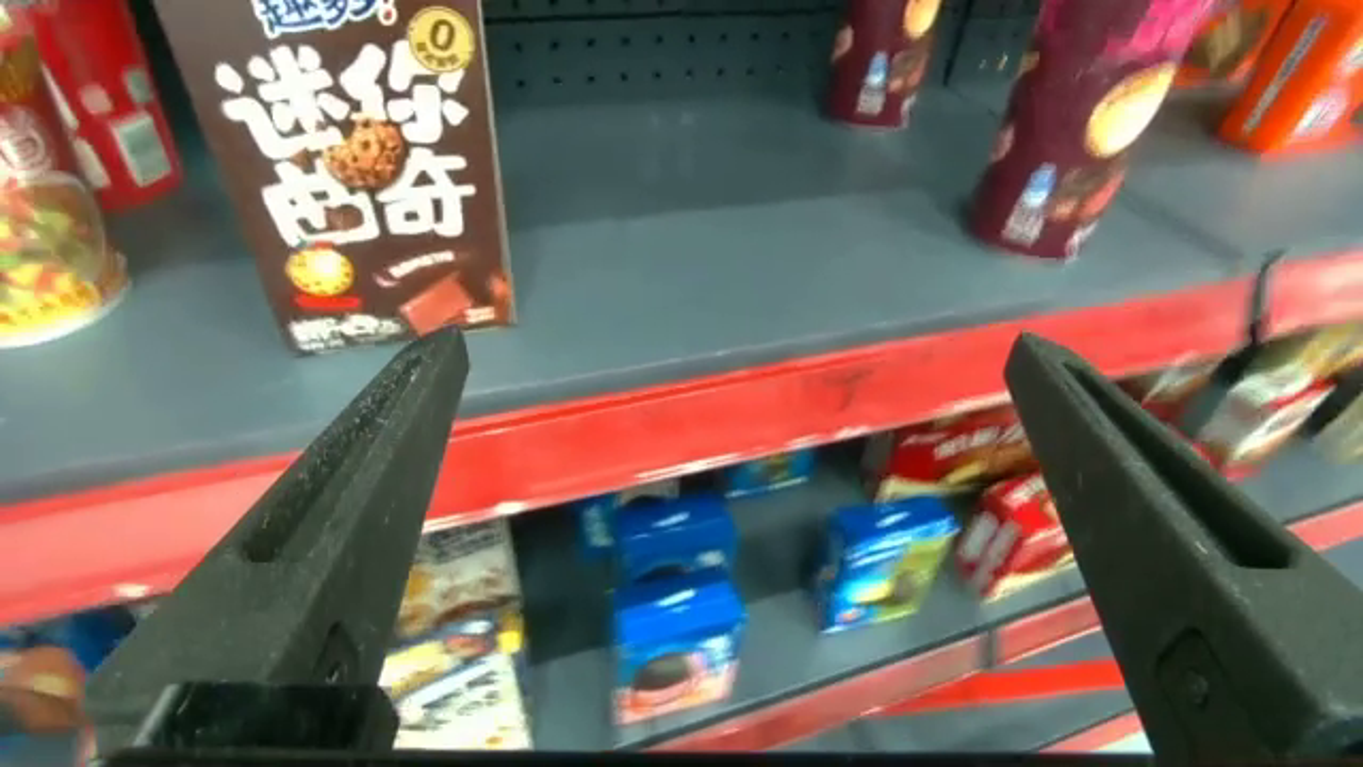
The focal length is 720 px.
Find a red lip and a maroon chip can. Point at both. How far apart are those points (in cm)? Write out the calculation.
Red lip: pixel (703, 405), depth ≈ 30.0 cm
Maroon chip can: pixel (1076, 148), depth ≈ 34.2 cm
Gap across the image ≈ 21.8 cm
Depth gap = 34.2 - 30.0 = 4.2 cm
Total distance = sqrt(gap across the image^2 + depth gap^2) = sqrt(21.8^2 + 4.2^2) = 22.2 cm
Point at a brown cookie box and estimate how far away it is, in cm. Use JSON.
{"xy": [365, 158], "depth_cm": 24.1}
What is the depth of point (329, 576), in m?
0.08
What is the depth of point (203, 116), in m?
0.22
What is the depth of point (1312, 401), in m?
0.79
